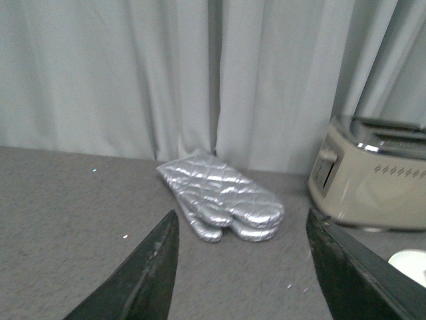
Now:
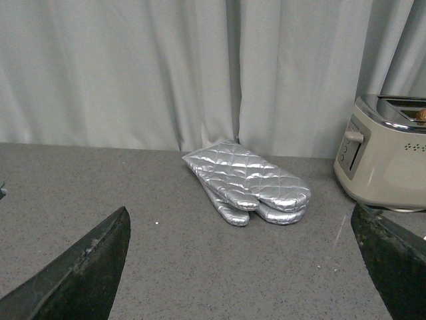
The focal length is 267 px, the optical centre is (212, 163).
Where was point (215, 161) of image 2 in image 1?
[191, 173]
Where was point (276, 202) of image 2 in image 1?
[250, 218]
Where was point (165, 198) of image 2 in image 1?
[136, 210]
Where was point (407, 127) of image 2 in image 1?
[377, 150]
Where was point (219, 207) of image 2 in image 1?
[192, 222]
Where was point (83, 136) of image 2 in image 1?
[52, 139]
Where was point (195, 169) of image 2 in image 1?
[169, 180]
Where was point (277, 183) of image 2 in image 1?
[251, 199]
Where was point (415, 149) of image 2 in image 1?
[385, 170]
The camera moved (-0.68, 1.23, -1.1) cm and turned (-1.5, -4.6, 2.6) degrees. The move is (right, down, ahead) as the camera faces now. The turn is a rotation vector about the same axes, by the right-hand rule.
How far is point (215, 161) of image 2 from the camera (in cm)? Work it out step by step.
Match in image 1: (191, 173)
Lens distortion: small
Corrected for the turn = (191, 173) rotated by (1.5, 4.6, -2.6) degrees = (213, 166)
Shift in y = 166 − 161 = 5 px, too small to triangulate
Estimated depth ≈ 60.0 cm
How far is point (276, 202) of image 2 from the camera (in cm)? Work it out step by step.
Match in image 1: (250, 218)
Lens distortion: small
Corrected for the turn = (250, 218) rotated by (1.5, 4.6, -2.6) degrees = (274, 209)
Shift in y = 209 − 202 = 7 px, too small to triangulate
Estimated depth ≈ 48.2 cm
